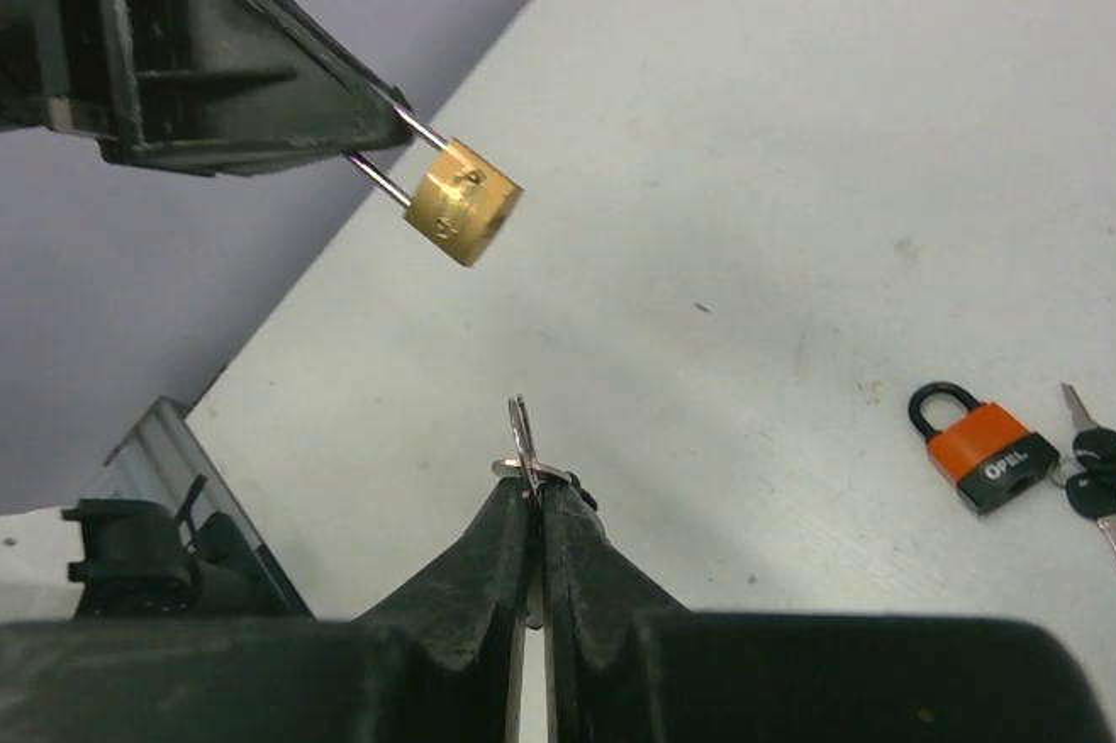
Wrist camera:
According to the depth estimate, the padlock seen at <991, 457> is 35.8 centimetres from the camera.
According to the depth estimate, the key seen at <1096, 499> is 34.6 centimetres from the camera.
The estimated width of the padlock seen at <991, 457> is 4.3 centimetres.
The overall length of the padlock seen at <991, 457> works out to 7.2 centimetres.
